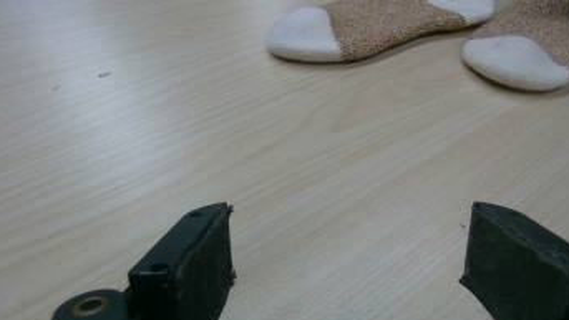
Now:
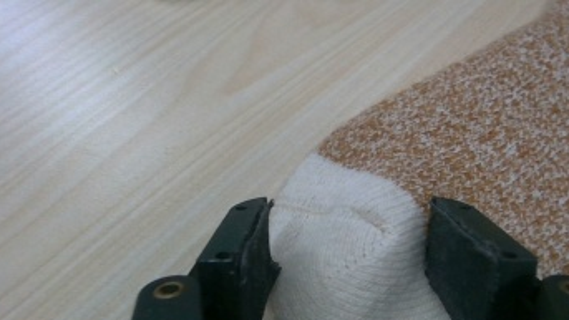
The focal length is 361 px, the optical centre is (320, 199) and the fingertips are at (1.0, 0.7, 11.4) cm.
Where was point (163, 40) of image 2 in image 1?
[288, 92]
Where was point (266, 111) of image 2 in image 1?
[360, 146]
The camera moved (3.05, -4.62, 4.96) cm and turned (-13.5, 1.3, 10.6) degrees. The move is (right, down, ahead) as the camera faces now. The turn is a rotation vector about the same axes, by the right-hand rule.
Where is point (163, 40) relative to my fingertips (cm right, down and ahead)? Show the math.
Same point in image 1: (288, 92)
Lens distortion: small
With the camera's turn undone = (288, 92) rotated by (13.5, -1.3, -10.6) degrees = (246, 0)
Shift in x = 246 - 163 = 83 px
Pixels from centre = 246 - 320 = -74 px
Depth = (focal length * move right - pixels from centre * move ahead) / shift = (361 * 3.05 - (-74) * 4.96) / 83 = (1101.05 - (-367.04)) / 83 = 1468.09 / 83 = 17.7 cm
Right of the camera = (x - centre x) * depth / focal length = (163 - 320) * 17.7 / 361 = -7.7 cm
Down from the camera = (y - centre y) * depth / focal length = (40 - 199) * 17.7 / 361 = -7.8 cm
From the fingertips = (right, down, depth) - fingertips = (-7.7, -7.8, 17.7) - (1.0, 0.7, 11.4) = (-8.7, -8.5, 6.3) cm
Between the fingers? no
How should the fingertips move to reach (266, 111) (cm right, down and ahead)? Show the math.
Same point in image 1: (360, 146)
Lens distortion: small
With the camera's turn undone = (360, 146) rotated by (13.5, -1.3, -10.6) degrees = (335, 49)
Shift in x = 335 - 266 = 69 px
Pixels from centre = 335 - 320 = 15 px
Depth = (focal length * move right - pixels from centre * move ahead) / shift = (361 * 3.05 - 15 * 4.96) / 69 = (1101.05 - 74.4) / 69 = 1026.65 / 69 = 14.9 cm
Right of the camera = (x - centre x) * depth / focal length = (266 - 320) * 14.9 / 361 = -2.2 cm
Down from the camera = (y - centre y) * depth / focal length = (111 - 199) * 14.9 / 361 = -3.6 cm
From the fingertips = (right, down, depth) - fingertips = (-2.2, -3.6, 14.9) - (1.0, 0.7, 11.4) = (-3.2, -4.3, 3.5) cm
Between the fingers? no
